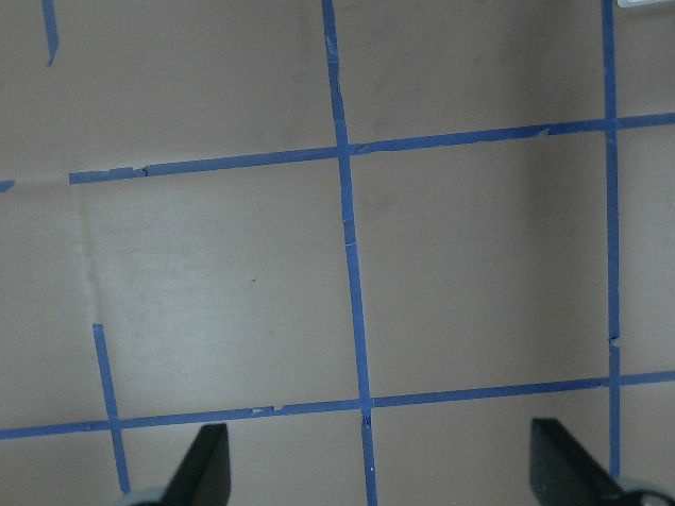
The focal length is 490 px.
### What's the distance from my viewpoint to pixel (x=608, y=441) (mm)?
479

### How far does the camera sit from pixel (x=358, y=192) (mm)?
448

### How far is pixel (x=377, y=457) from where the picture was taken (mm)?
485

